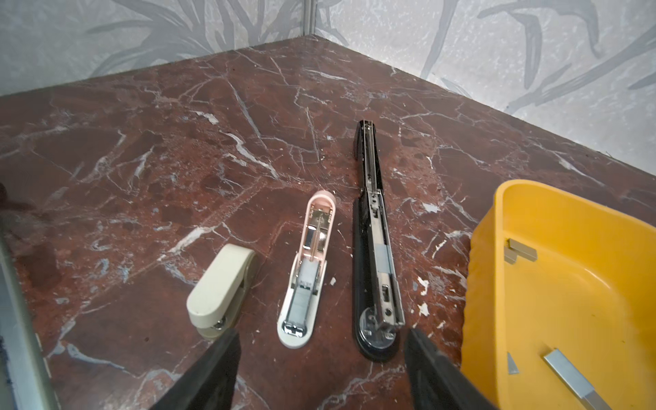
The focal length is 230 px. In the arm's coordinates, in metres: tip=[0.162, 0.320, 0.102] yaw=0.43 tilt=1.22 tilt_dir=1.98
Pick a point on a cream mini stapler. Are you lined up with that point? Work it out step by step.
Cream mini stapler: pixel (297, 316)
Spot straight below the gripper: (308, 381)
Gap right in the picture ≈ -0.010 m
Gap up in the picture ≈ 0.034 m
Picture right, in the arm's axes = (cos(yaw), sin(yaw)) = (cos(0.43), sin(0.43)) = (0.909, 0.417)
Picture up, in the arm's axes = (-sin(yaw), cos(yaw)) = (-0.417, 0.909)
Move = gap right · picture right + gap up · picture up = -0.010 · (0.909, 0.417) + 0.034 · (-0.417, 0.909) = (-0.023, 0.027) m
Target = tip + move = (0.162, 0.320) + (-0.023, 0.027) = (0.139, 0.347) m
Length of the move = √((-0.023)² + 0.027²) = 0.035 m
Lined up (within 0.02 m)? 0.035 ≥ 0.02, so no
